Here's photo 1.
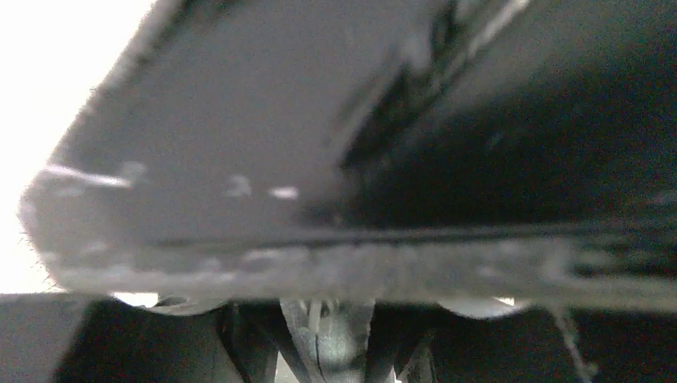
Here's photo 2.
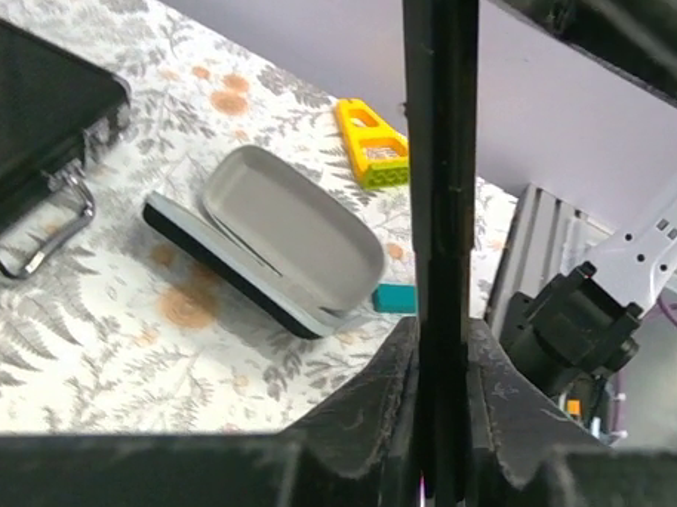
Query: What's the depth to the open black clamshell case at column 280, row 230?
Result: 23.5 in
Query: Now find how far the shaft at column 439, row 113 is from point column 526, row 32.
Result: 26.9 in
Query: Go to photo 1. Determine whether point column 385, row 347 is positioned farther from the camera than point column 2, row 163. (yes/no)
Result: no
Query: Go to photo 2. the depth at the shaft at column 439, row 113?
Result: 3.3 in
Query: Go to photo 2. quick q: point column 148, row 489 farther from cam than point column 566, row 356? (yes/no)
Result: no
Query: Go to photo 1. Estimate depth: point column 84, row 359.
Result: 1.2 in
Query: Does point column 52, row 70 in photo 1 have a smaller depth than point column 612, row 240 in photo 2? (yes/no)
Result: yes
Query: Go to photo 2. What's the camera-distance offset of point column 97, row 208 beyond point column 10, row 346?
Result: 4.0 in
